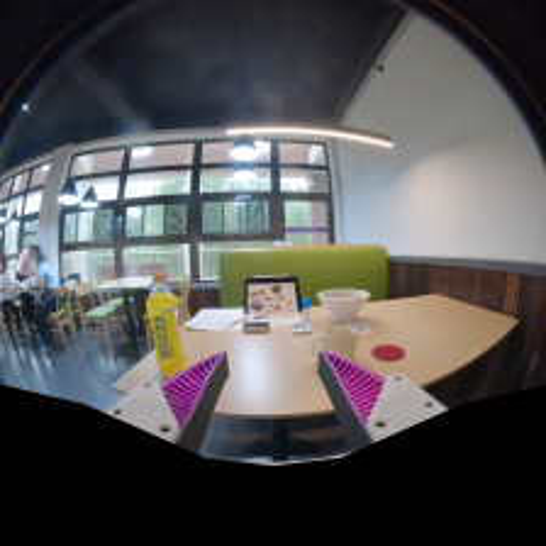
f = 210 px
[request] Straight-line distance, the yellow bottle at (166, 325) to the green bench seat at (305, 269)? Reply in plain English.
[reply] Roughly 4.2 feet in a straight line.
[request] Is it the case that the yellow bottle at (166, 325) lies farther from the camera than the wooden table at (281, 366)? Answer yes or no.
[reply] no
[request] I'd like the distance from the camera to the white bowl at (342, 305). Reply in plain English.
[reply] Its depth is about 2.3 feet.
[request] Which is more close to camera, the surface at (357, 286) or the surface at (149, 210)? Reply in plain English.
[reply] The surface at (357, 286), it seems.
